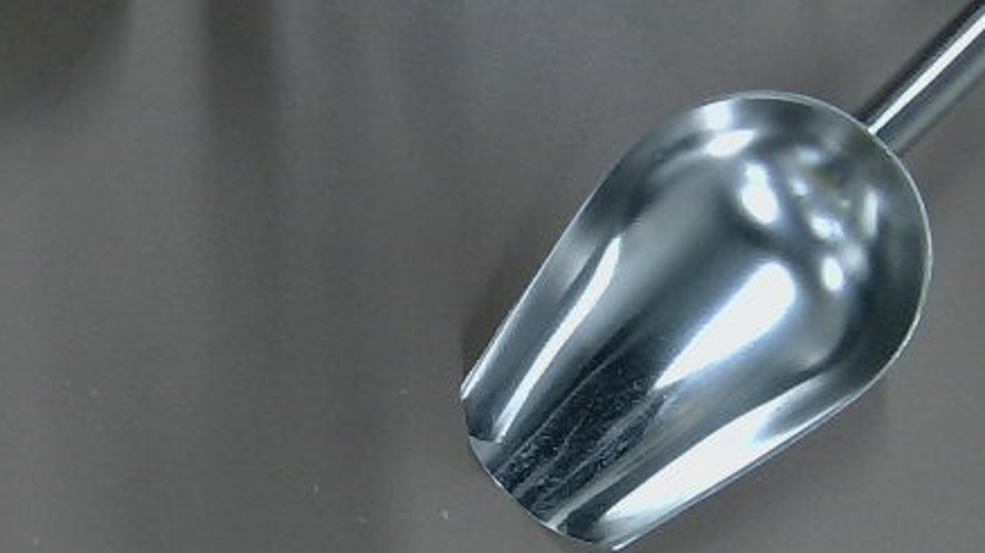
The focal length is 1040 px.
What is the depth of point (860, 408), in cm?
33.2
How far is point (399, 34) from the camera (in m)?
0.34
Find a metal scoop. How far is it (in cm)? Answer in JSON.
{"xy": [734, 284], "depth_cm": 31.4}
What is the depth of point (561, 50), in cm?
34.1
